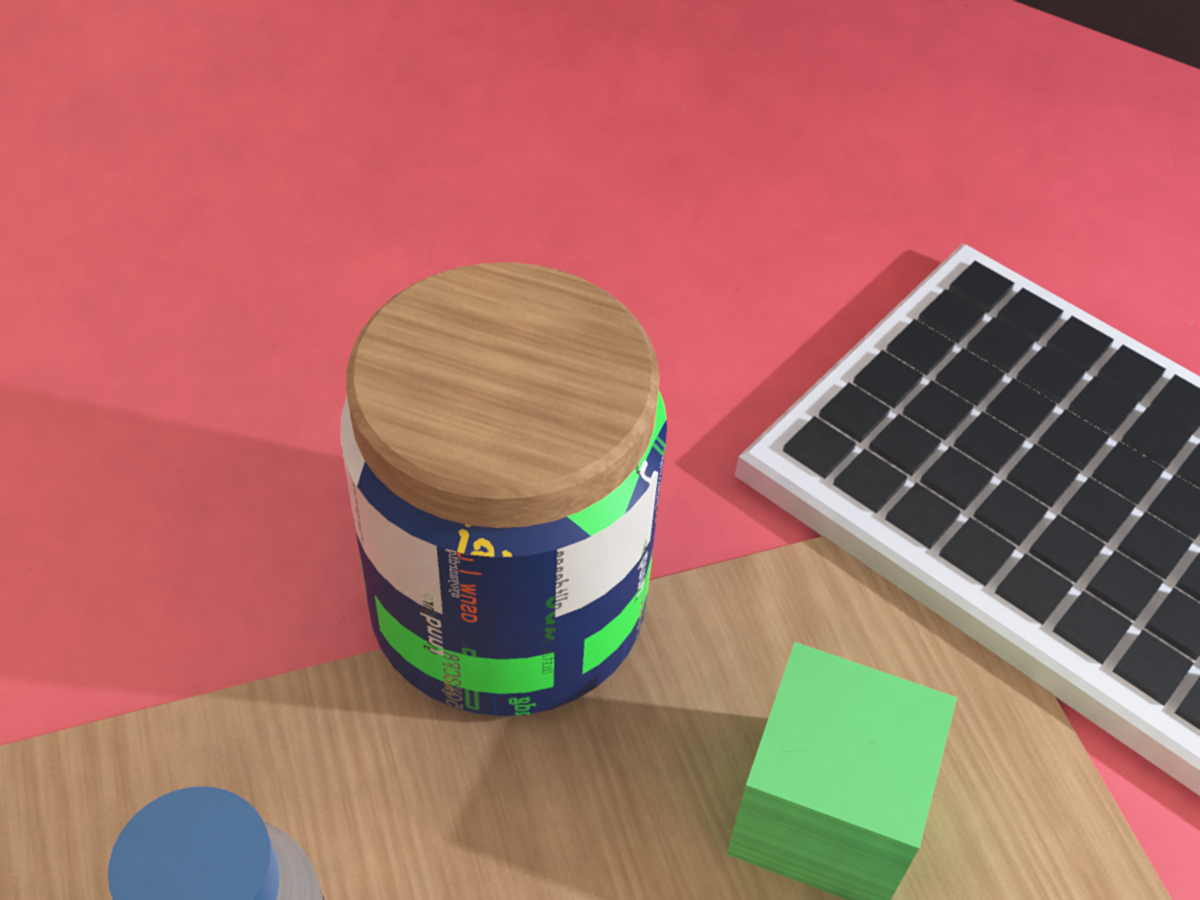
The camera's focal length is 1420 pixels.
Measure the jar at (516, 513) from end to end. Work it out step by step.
Real size ≈ 12.1 cm
Edge pixels: (477, 264), (547, 709)
Apparent size = √((547 - 477)² + (709 - 264)²) = 450 px
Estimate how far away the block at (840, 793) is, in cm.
36.6
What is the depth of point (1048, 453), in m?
0.436
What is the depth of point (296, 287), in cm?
49.0
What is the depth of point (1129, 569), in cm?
41.1
